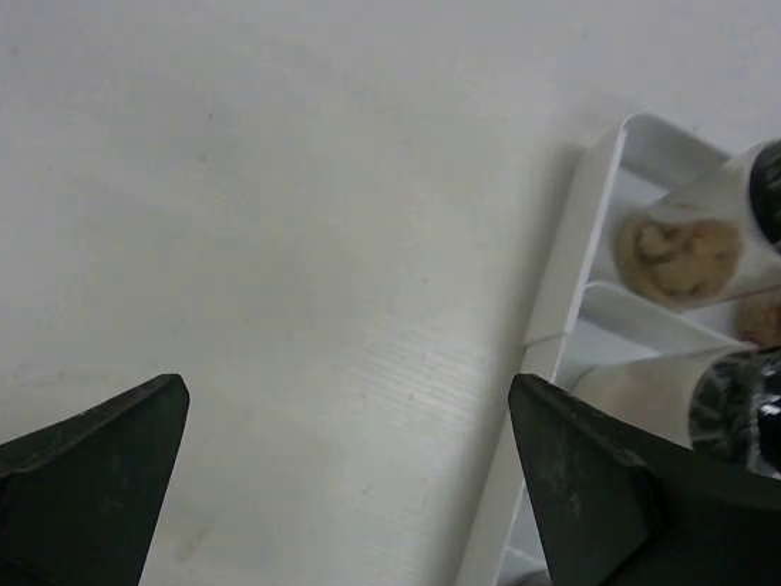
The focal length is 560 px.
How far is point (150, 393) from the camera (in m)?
0.130
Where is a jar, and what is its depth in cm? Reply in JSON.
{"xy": [746, 229], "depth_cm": 23.6}
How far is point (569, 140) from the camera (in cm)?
32.7
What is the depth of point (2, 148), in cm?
26.1
